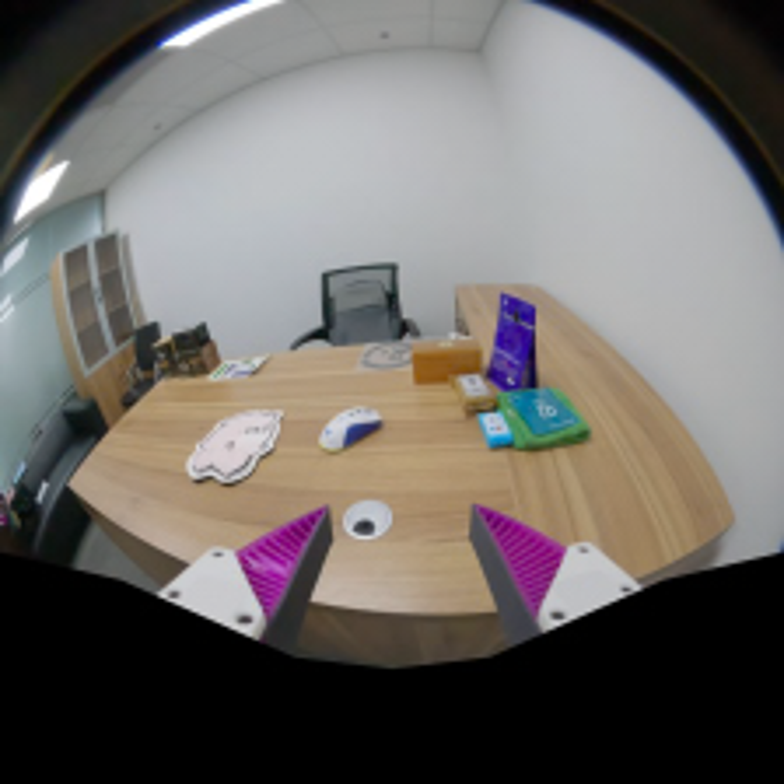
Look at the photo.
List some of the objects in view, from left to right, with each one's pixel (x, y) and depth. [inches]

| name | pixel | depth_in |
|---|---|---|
| black office chair | [141, 376] | 90.4 |
| brown cardboard box | [190, 362] | 36.2 |
| white and blue computer mouse | [348, 428] | 22.2 |
| black office chair | [362, 302] | 60.1 |
| brown cardboard box | [432, 358] | 26.3 |
| small yellow package | [474, 393] | 22.6 |
| small blue box | [495, 428] | 19.6 |
| purple snack bag | [512, 365] | 23.4 |
| green package | [579, 432] | 17.9 |

